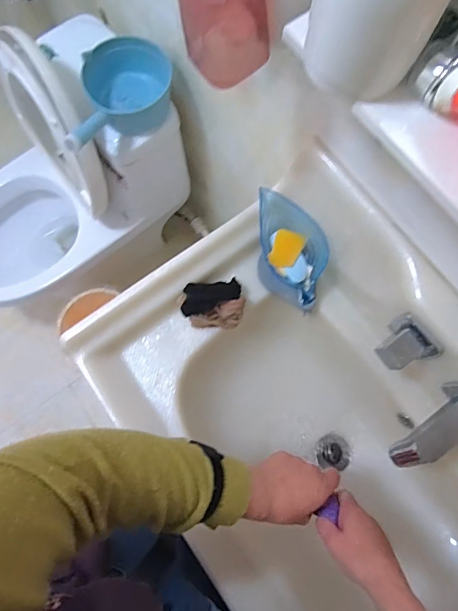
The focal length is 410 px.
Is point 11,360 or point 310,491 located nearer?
point 310,491

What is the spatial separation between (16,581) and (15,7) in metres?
1.857

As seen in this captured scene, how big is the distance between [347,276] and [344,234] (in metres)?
0.069

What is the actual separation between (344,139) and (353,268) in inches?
7.13

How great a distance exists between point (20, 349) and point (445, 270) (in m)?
1.369

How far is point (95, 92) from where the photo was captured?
0.817 m

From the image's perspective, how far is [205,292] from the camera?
621mm

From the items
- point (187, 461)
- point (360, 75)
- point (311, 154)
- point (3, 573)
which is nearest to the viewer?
point (3, 573)

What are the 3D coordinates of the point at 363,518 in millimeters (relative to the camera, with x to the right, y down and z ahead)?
(160, 254, 517)

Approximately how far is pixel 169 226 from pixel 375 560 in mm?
1160

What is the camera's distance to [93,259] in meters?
1.111

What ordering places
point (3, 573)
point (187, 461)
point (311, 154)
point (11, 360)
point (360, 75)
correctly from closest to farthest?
point (3, 573)
point (360, 75)
point (187, 461)
point (311, 154)
point (11, 360)

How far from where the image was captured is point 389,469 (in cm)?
73.2

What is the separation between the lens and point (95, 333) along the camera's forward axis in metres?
0.595

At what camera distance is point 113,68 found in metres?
0.807

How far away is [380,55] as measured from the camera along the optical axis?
0.289 m

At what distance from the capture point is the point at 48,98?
2.369 feet

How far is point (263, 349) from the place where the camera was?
27.11 inches

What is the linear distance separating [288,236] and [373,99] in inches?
10.78

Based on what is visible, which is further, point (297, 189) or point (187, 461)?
point (297, 189)

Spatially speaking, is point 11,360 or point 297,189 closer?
point 297,189

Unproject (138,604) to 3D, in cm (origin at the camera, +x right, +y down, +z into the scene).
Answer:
(-6.3, 20.5, 29.5)

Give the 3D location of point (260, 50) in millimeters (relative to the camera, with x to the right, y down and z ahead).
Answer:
(31, -245, 384)
